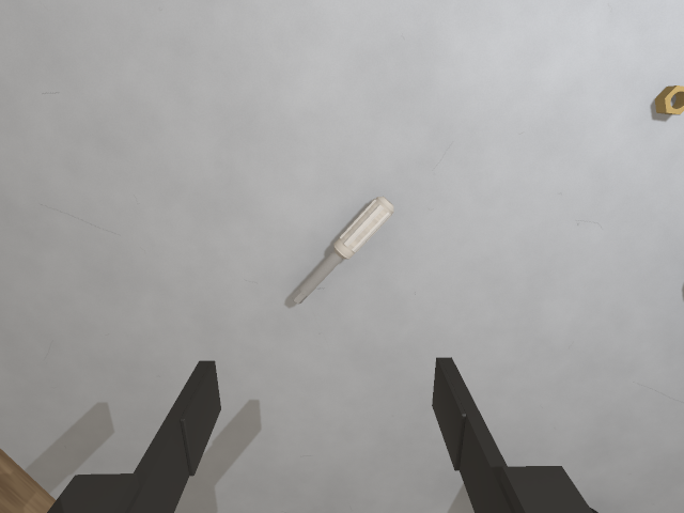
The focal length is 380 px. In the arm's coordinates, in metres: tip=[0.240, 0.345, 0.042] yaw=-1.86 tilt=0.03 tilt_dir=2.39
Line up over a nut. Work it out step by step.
Nut: pixel (666, 98)
Spot straight below the gripper: (332, 261)
Gap right in the image ≈ 0.212 m
Gap up in the image ≈ 0.106 m
Image right, in the arm's axes = (cos(yaw), sin(yaw)) = (cos(-1.86), sin(-1.86)) = (-0.285, -0.958)
Image up, in the arm's axes = (-sin(yaw), cos(yaw)) = (0.958, -0.285)
Move = gap right × image right + gap up × image up = 0.212 × (-0.285, -0.958) + 0.106 × (0.958, -0.285) = (0.041, -0.233) m
New position = tip + move = (0.240, 0.345) + (0.041, -0.233) = (0.281, 0.112) m
Length of the move = √(0.041² + (-0.233)²) = 0.237 m
Already lined up (within 0.02 m)? 0.237 ≥ 0.02, so no
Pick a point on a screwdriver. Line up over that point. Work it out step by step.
Screwdriver: pixel (348, 243)
Spot straight below the gripper: (332, 261)
Gap right in the image ≈ 0.011 m
Gap up in the image ≈ 0.015 m
Image right, in the arm's axes = (cos(yaw), sin(yaw)) = (cos(-1.86), sin(-1.86)) = (-0.285, -0.958)
Image up, in the arm's axes = (-sin(yaw), cos(yaw)) = (0.958, -0.285)
Move = gap right × image right + gap up × image up = 0.011 × (-0.285, -0.958) + 0.015 × (0.958, -0.285) = (0.011, -0.015) m
New position = tip + move = (0.240, 0.345) + (0.011, -0.015) = (0.251, 0.330) m
Length of the move = √(0.011² + (-0.015)²) = 0.019 m
Already lined up (within 0.02 m)? 0.019 < 0.02, so yes
